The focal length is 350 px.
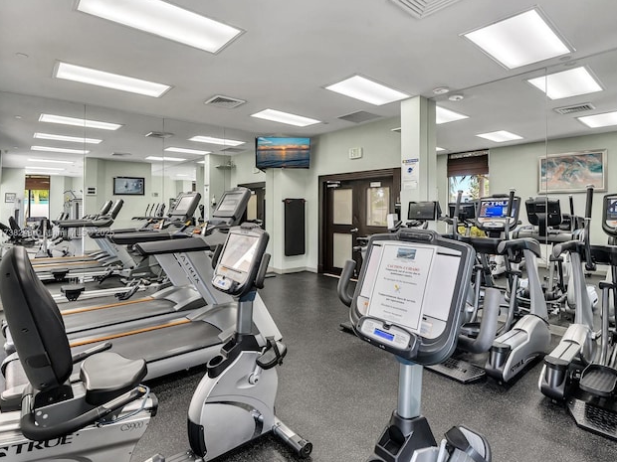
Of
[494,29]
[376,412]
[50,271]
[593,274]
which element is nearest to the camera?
[376,412]

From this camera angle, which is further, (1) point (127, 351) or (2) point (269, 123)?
(2) point (269, 123)

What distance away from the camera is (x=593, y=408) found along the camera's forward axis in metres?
2.37

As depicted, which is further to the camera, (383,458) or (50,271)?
(50,271)

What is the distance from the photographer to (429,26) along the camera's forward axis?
3.10 m

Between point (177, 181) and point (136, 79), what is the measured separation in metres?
2.33

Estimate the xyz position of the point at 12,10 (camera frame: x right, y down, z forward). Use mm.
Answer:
(-2386, -1780, 2838)

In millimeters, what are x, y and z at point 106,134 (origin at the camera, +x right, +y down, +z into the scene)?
(-3408, -1632, 5956)

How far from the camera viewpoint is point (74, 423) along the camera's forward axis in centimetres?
122

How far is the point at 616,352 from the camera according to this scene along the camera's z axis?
9.25 ft

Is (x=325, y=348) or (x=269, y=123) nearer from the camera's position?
(x=325, y=348)

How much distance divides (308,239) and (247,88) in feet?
12.8

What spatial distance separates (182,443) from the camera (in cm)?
201

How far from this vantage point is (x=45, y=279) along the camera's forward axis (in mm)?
5034

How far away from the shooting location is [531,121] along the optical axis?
15.1 feet

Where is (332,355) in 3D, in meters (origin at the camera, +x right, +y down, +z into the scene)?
(0.23, 1.17, 3.32)

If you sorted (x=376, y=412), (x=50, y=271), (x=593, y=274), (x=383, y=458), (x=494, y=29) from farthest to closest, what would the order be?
(x=50, y=271), (x=593, y=274), (x=494, y=29), (x=376, y=412), (x=383, y=458)

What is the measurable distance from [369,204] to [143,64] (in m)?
4.39

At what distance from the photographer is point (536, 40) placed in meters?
3.42

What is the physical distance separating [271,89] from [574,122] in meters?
3.73

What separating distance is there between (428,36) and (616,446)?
3.34 m

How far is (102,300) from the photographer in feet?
13.5

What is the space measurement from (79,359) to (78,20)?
117 inches
